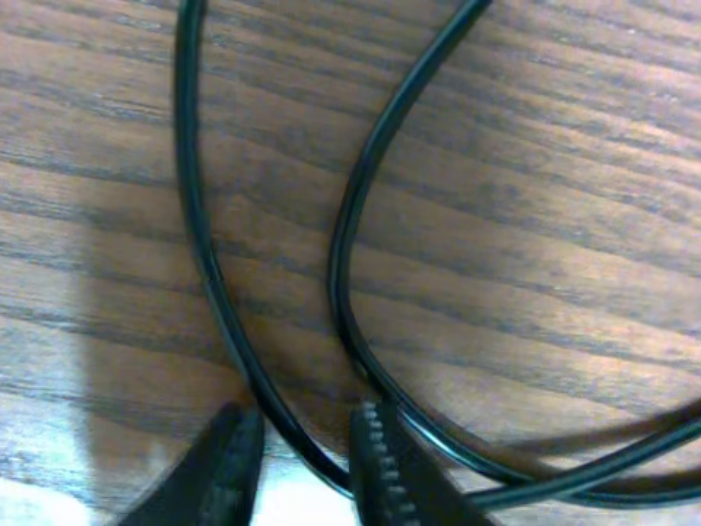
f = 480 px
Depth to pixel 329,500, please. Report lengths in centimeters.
10.2
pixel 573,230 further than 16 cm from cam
Nope.
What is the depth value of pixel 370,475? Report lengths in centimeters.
8.4
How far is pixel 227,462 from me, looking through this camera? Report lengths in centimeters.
7.4
